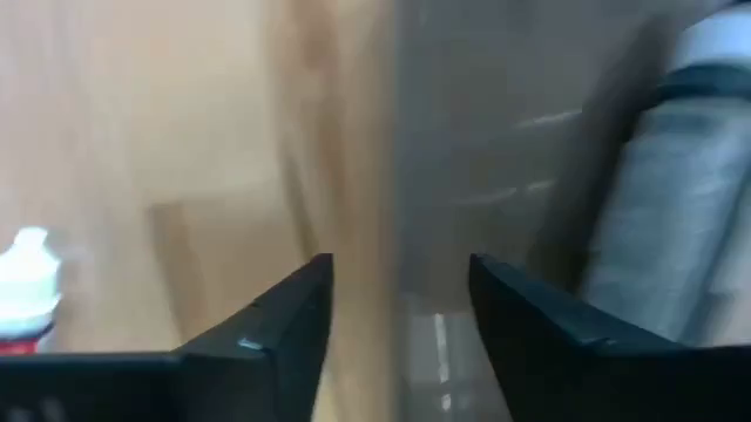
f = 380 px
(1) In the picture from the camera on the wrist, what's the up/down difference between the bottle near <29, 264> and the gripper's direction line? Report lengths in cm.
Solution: up: 0.6 cm
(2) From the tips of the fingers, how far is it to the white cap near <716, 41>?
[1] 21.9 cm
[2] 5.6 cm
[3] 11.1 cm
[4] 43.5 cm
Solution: 3
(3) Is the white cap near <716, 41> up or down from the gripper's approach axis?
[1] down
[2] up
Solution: 2
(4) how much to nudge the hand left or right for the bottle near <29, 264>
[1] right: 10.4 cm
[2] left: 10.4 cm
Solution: 2
